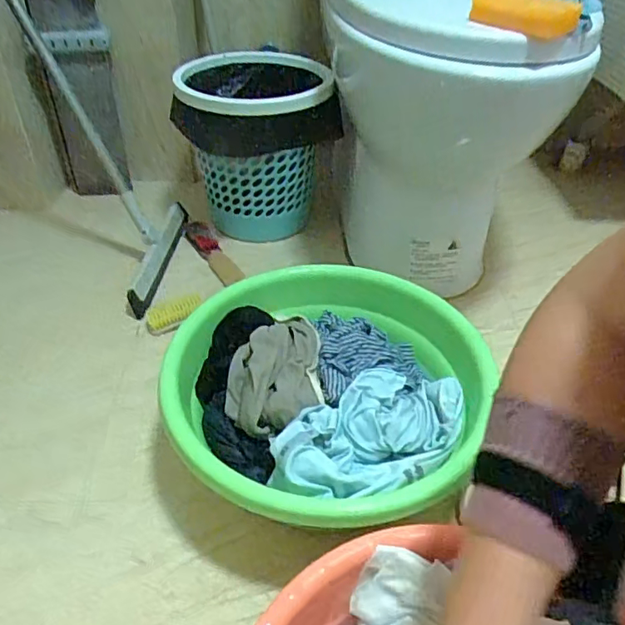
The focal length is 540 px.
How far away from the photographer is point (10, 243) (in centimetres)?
93.7

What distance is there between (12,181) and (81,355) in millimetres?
461

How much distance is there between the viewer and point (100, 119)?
1028mm

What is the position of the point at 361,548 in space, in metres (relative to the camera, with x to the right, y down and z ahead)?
(0.041, 0.196, 0.449)

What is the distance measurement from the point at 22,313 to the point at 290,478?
53.2cm

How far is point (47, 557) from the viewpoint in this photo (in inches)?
21.93

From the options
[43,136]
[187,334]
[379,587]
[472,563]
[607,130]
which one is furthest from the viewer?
[43,136]

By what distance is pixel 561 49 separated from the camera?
57.2 cm

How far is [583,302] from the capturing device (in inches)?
12.96

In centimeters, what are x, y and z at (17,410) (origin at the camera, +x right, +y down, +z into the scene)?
(-37.8, 12.6, 69.3)

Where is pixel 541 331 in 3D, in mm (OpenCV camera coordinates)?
(146, 12, 344)

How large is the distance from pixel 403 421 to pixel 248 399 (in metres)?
0.166

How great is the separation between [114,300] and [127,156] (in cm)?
39.0

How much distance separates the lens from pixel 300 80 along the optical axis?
102.0 centimetres

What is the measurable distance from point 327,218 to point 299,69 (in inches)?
10.75

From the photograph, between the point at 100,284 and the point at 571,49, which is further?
the point at 100,284

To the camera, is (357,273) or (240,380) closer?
(240,380)

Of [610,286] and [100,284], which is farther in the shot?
[100,284]

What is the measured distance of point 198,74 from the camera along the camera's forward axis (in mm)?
965

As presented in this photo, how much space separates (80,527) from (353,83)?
64.9cm

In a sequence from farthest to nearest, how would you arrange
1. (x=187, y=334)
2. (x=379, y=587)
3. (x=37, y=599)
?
1. (x=187, y=334)
2. (x=37, y=599)
3. (x=379, y=587)

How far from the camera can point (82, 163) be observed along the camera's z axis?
1.066 meters

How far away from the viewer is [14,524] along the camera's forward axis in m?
0.583
